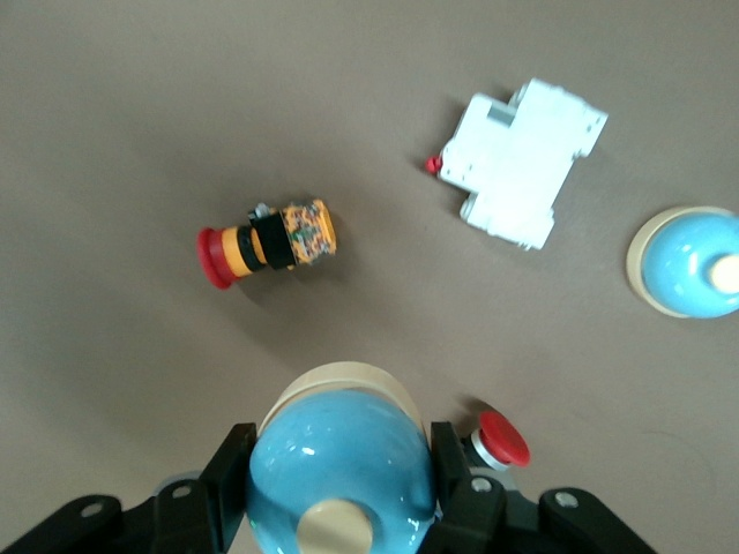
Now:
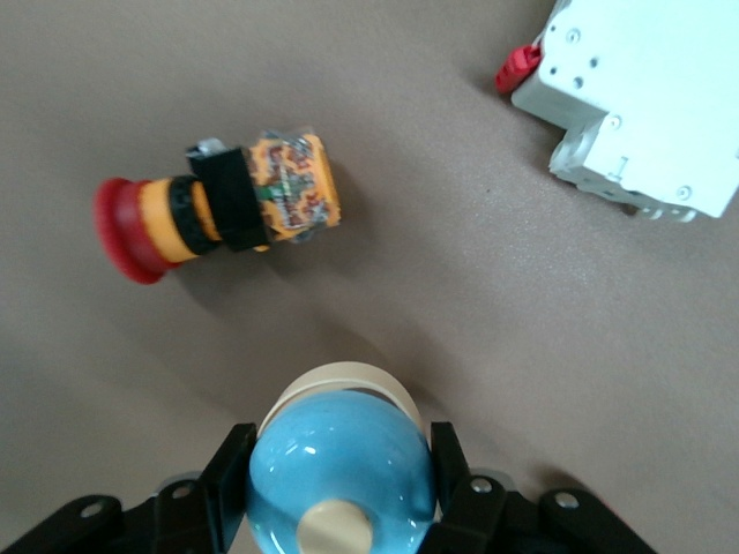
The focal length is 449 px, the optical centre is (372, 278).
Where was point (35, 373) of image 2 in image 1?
[146, 345]
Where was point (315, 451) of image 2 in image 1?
moved
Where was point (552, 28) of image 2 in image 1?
[447, 149]
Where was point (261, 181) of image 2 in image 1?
[291, 230]
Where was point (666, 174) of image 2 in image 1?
[512, 226]
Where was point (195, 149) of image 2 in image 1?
[253, 212]
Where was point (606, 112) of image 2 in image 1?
[477, 193]
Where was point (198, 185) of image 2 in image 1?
[254, 231]
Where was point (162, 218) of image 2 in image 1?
[235, 252]
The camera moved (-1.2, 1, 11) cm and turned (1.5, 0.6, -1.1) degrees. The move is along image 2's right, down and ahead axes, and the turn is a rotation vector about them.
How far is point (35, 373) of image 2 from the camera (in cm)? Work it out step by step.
Same point in image 1: (146, 345)
Lens distortion: small
Without the rotation = (146, 345) rotated by (-1.5, -0.6, 1.1) degrees = (138, 353)
Parallax in x = 138 − 35 = 103 px
Pixels from centre = 138 − 372 = -234 px
Depth = (focal length × move right − pixels from centre × move ahead) / parallax = (449 × (-1.2) − (-234) × 11) / 103 = (-538.8 − (-2574)) / 103 = 2035.2 / 103 = 19.8 cm
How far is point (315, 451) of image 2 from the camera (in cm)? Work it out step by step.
Same point in image 1: it moved, so can't triangulate
Depth ≈ 12.0 cm
